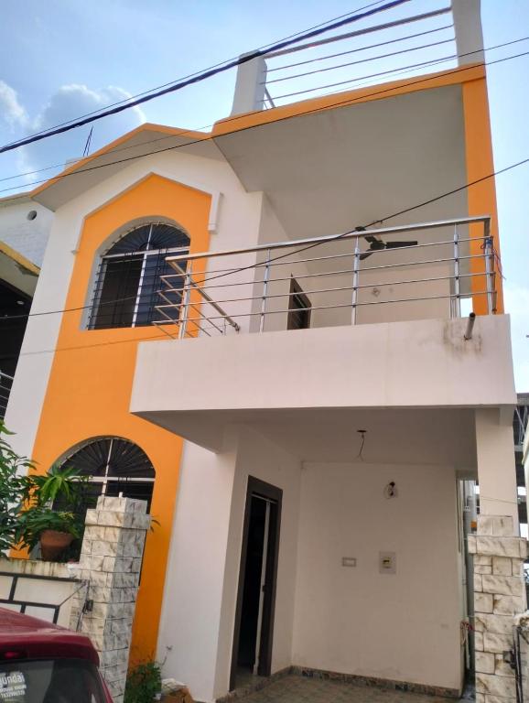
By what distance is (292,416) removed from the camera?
626 cm

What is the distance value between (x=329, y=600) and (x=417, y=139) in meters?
6.50

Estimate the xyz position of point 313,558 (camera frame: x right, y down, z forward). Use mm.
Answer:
(739, 3129, 8734)

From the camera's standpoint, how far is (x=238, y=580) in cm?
679

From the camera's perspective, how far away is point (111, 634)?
4.87 metres

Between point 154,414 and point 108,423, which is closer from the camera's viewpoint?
point 154,414

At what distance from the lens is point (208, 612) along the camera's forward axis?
6410mm

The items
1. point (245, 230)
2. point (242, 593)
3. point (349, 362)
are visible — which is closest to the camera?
point (349, 362)

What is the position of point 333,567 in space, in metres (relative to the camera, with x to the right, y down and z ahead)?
(1.03, 3.21, 8.59)

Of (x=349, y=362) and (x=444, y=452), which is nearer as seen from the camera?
(x=349, y=362)

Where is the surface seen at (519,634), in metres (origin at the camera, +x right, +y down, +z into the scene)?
(1.75, 1.95, 3.98)

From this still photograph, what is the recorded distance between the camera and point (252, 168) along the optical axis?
26.2 feet

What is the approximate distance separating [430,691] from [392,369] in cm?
527

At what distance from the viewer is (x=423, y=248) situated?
30.0 ft

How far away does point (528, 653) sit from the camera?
391cm

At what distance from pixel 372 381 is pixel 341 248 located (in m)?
4.88

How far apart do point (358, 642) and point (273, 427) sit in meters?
3.55

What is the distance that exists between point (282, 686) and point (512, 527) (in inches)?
184

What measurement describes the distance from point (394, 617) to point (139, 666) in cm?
372

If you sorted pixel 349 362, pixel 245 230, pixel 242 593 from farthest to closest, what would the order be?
pixel 245 230 → pixel 242 593 → pixel 349 362

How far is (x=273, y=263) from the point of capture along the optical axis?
8.54 m

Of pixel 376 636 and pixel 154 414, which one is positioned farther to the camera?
pixel 376 636

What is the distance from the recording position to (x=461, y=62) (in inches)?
263
